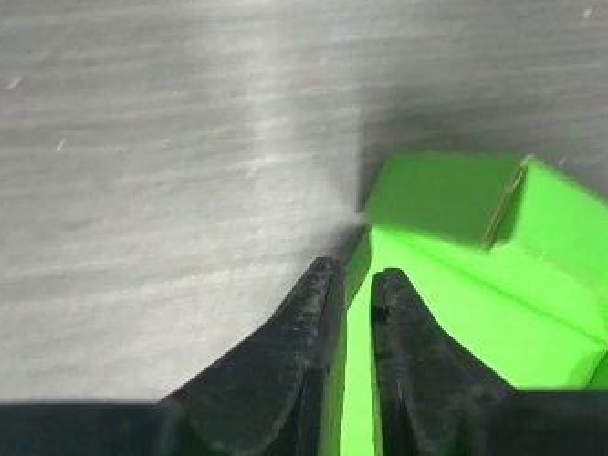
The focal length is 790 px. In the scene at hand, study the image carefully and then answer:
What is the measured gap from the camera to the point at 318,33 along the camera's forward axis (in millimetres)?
247

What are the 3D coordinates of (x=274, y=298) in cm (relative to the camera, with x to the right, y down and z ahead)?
(-0.9, 2.3, 26.9)

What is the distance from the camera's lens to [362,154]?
261mm

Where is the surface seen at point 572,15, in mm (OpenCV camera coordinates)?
(93, -74, 264)

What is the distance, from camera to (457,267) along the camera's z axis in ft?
0.900

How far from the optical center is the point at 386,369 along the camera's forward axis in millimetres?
91

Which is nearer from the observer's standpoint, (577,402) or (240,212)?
(577,402)

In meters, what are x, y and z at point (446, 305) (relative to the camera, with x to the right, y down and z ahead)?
(0.051, 0.027, 0.279)

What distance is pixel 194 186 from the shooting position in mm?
252

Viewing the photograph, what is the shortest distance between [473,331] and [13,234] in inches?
6.21

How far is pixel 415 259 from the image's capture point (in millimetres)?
270

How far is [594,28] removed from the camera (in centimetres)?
26.7

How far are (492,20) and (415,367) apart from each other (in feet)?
0.639

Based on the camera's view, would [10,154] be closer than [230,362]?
No

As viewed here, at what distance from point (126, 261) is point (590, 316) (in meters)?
0.166

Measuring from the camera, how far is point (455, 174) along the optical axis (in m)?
0.222

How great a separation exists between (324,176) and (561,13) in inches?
3.92

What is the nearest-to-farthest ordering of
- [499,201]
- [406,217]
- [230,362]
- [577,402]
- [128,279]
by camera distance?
[577,402]
[230,362]
[499,201]
[406,217]
[128,279]

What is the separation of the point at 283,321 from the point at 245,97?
15.0 cm

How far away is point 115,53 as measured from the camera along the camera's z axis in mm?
236

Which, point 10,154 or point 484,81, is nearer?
point 10,154

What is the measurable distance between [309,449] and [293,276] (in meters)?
0.192

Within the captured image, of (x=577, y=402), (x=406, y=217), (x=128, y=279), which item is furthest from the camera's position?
(x=128, y=279)
